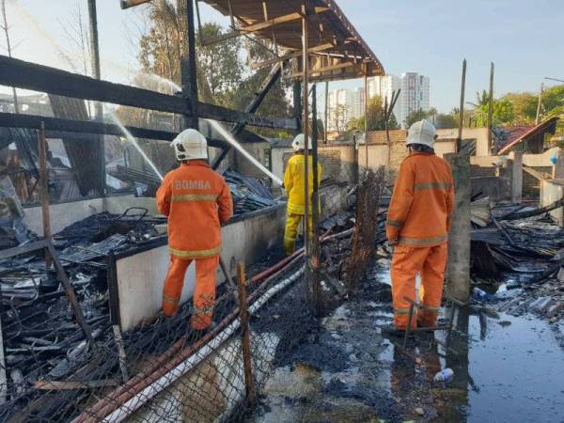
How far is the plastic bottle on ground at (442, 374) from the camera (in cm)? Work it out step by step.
Edges: (433, 377), (454, 372)
Physical span ≈ 17.3 cm
Apparent span = √((454 − 433)² + (377 − 372)²) = 22 px
Focal length ≈ 410 px
Distance = focal length × physical span / apparent span = 410 × 17.3 / 22 = 322.4 cm
